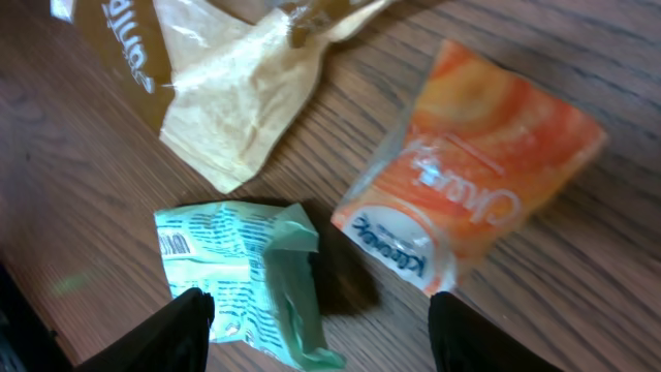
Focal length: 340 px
- Tell me whether the orange snack bag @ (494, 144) is left or right of the end effector.
[1] right
[2] left
- 1
- What's the straight-line gap from fingertip to the white barcode label?
[1] 3 inches
[2] 5 inches
- 2
- In this picture, the packet @ (240, 269) is left of the gripper or right?
[1] right
[2] left
- 2
- The packet @ (240, 269) — how far ahead of the fingertips along the approach axis, in inches?
- 2 inches
